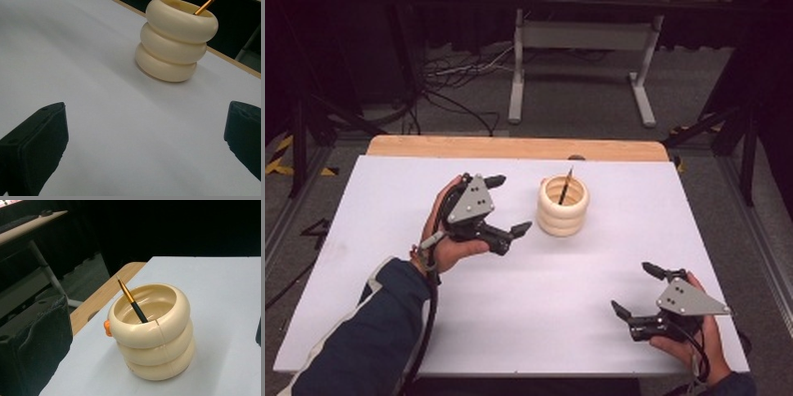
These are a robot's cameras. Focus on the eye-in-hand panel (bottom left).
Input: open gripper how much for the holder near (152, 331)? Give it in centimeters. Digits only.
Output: 11
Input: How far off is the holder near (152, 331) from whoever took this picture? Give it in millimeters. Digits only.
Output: 215
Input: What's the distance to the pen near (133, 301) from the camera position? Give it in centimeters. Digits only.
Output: 27
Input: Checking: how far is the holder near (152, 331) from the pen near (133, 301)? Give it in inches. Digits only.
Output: 3
